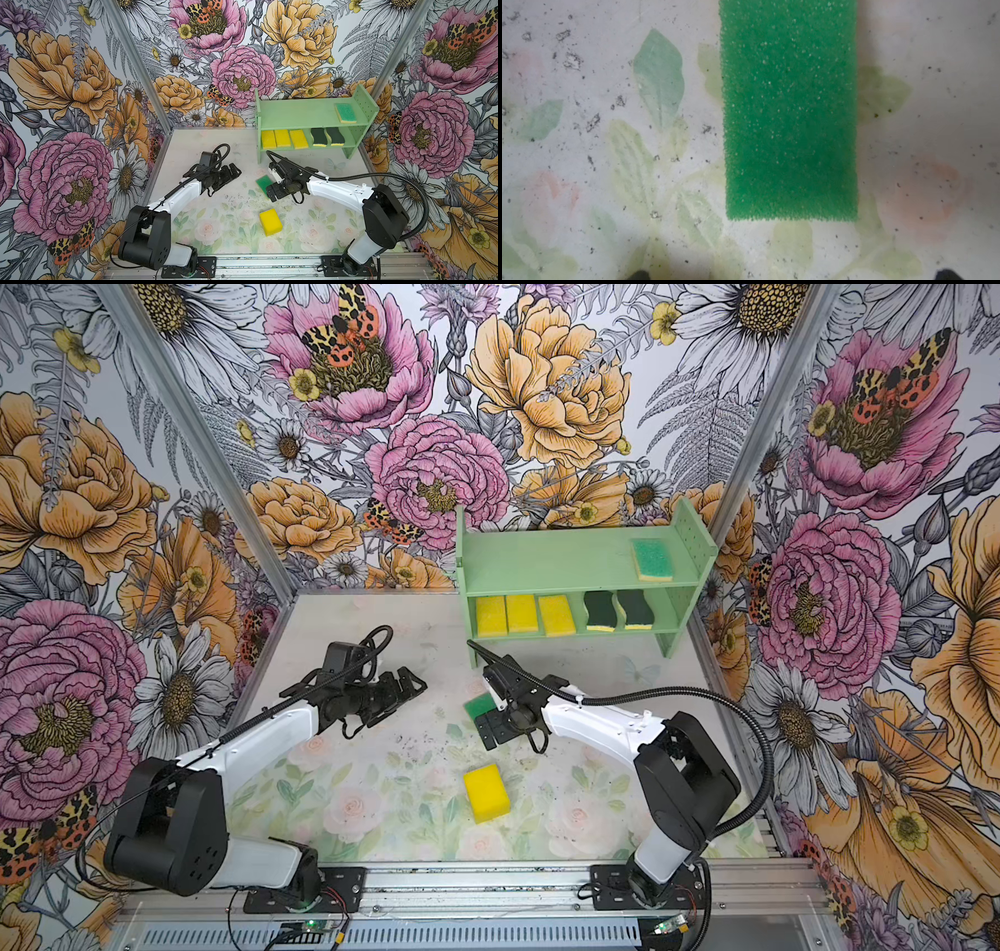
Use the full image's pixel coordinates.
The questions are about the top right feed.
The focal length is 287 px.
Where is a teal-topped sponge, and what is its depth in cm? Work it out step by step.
Location: (790, 95)
Edge pixels: (722, 95), (857, 95)
Span in the image = 857 − 722 = 135 px
True span ≈ 6.6 cm
Distance = focal length × true span / span in the image = 287 × 6.6 / 135 = 14.0 cm
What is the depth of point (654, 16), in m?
0.167
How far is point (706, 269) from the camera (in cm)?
17.0
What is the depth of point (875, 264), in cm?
16.0
